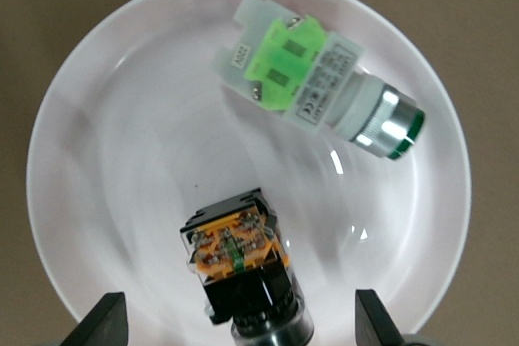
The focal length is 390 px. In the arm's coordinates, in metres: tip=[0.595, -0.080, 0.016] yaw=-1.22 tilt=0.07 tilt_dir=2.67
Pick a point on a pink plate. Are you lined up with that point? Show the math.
Pink plate: pixel (123, 164)
Spot straight below the gripper: (240, 297)
Offset right in the picture ~ -0.055 m
Offset up in the picture ~ 0.054 m
Picture right, in the arm's axes = (cos(yaw), sin(yaw)) = (cos(-1.22), sin(-1.22)) = (0.344, -0.939)
Picture up, in the arm's axes = (-sin(yaw), cos(yaw)) = (0.939, 0.344)
Move = offset right * picture right + offset up * picture up = -0.055 * (0.344, -0.939) + 0.054 * (0.939, 0.344) = (0.032, 0.070) m
New position = tip + move = (0.595, -0.080) + (0.032, 0.070) = (0.627, -0.010) m
Length of the move = sqrt(0.032**2 + 0.070**2) = 0.077 m
Lined up (within 0.02 m)? 0.077 >= 0.02, so no
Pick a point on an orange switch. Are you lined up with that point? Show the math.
Orange switch: pixel (238, 260)
Spot straight below the gripper: (240, 297)
Offset right in the picture ~ 0.000 m
Offset up in the picture ~ 0.019 m
Picture right, in the arm's axes = (cos(yaw), sin(yaw)) = (cos(-1.22), sin(-1.22)) = (0.344, -0.939)
Picture up, in the arm's axes = (-sin(yaw), cos(yaw)) = (0.939, 0.344)
Move = offset right * picture right + offset up * picture up = 0.000 * (0.344, -0.939) + 0.019 * (0.939, 0.344) = (0.018, 0.007) m
New position = tip + move = (0.595, -0.080) + (0.018, 0.007) = (0.613, -0.073) m
Length of the move = sqrt(0.018**2 + 0.007**2) = 0.019 m
Lined up (within 0.02 m)? 0.019 < 0.02, so yes
